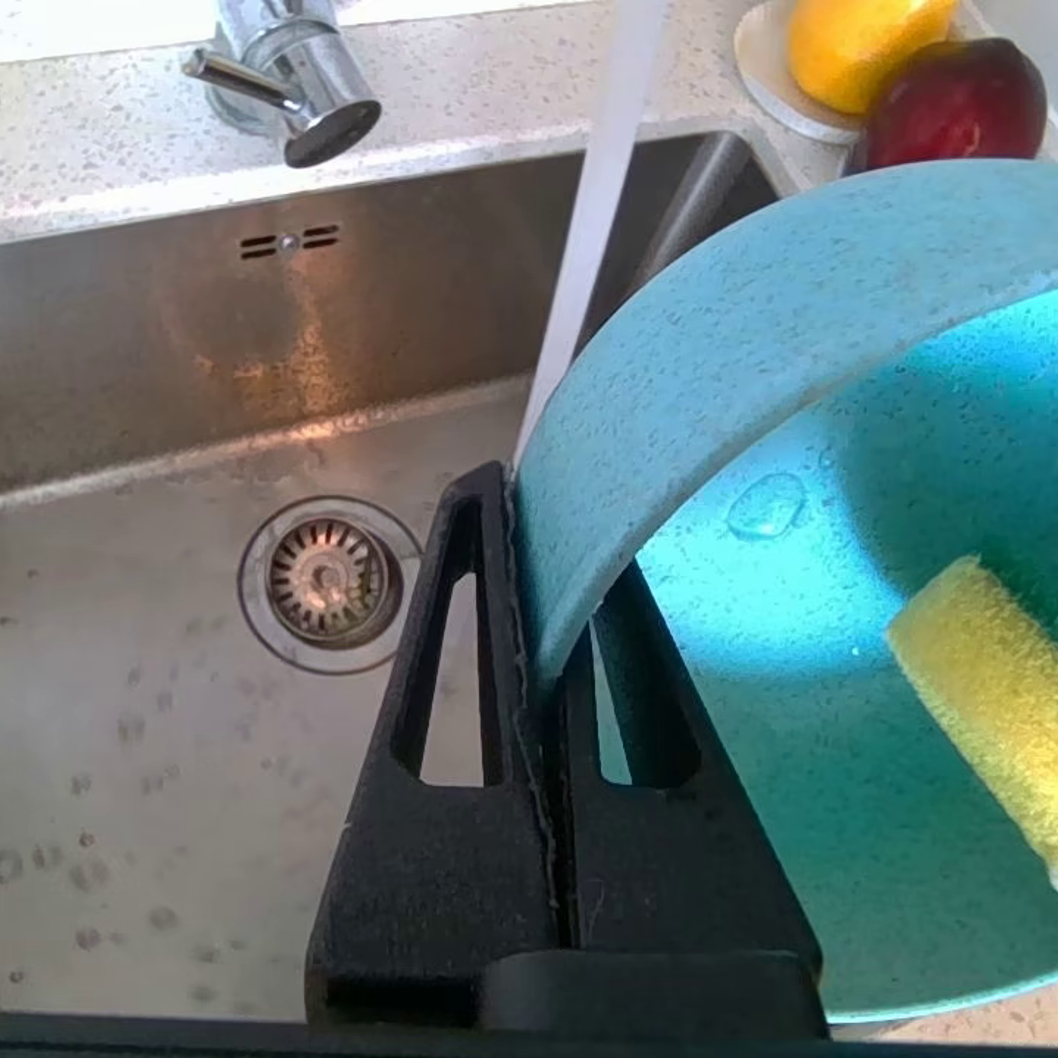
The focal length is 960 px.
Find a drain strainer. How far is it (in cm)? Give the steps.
Pixel: (334, 556)
Edge pixels: (300, 666), (348, 498)
Span in pixels = √((348 − 300)² + (666 − 498)²) = 175 px
Real span ≈ 11.0 cm
Depth = focal length × real span ÷ span in pixels = 960 × 11.0 ÷ 175 = 60.3 cm
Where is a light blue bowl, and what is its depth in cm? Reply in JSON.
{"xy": [1013, 357], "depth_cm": 13.8}
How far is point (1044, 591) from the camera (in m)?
0.15
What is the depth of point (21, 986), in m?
0.47
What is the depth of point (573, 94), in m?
0.46
